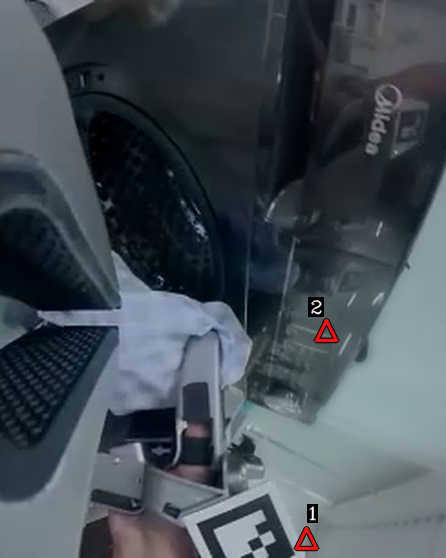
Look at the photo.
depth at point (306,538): 346 centimetres
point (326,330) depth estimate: 27 centimetres
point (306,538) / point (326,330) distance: 565 centimetres
